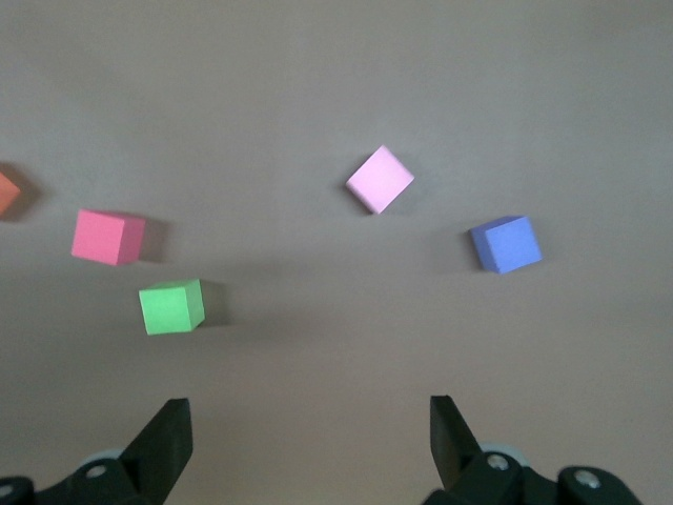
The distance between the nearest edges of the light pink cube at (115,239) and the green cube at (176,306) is 1.6 inches.
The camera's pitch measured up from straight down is 6°.
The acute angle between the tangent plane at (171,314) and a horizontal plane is 3°.
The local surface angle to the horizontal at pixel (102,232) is 2°.
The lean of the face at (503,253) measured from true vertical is 88°.
